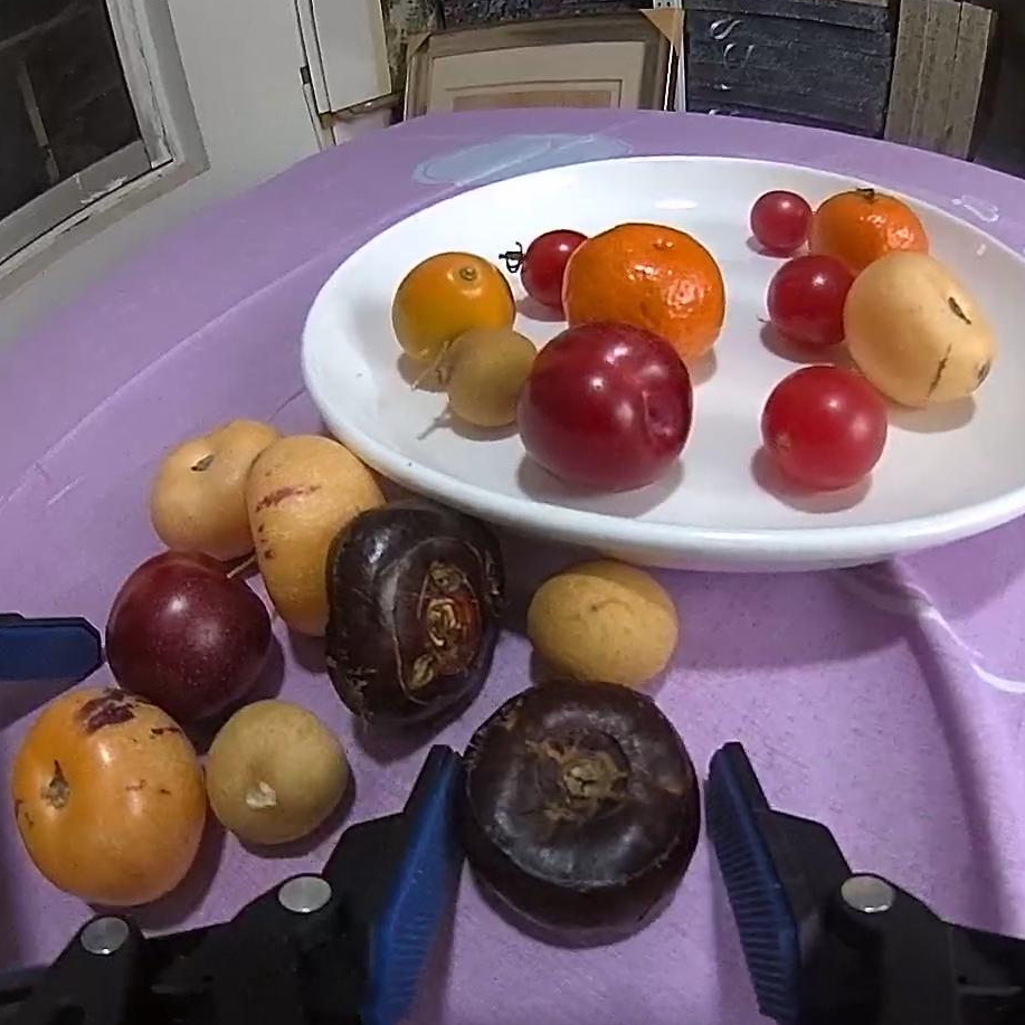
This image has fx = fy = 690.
Mirror this picture across its vertical midline: is the yellow fruit at (917,335) now left or right of centre?
left
After an up-down flip of the picture, where would the yellow fruit at (917,335) sit relative to the dark brown round fruit at (581,805): left or right?
right
Suppose the dark brown round fruit at (581,805) and the yellow fruit at (917,335) were aligned directly in front of the lens, one behind the other. Which would hide the other, the yellow fruit at (917,335) or the dark brown round fruit at (581,805)?
the dark brown round fruit
